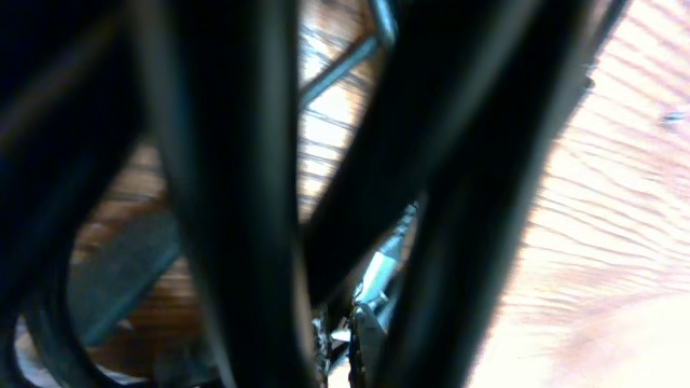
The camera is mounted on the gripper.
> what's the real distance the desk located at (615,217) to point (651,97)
6.6 cm.
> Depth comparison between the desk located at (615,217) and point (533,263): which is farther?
The desk located at (615,217).
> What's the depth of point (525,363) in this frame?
18.9 cm.
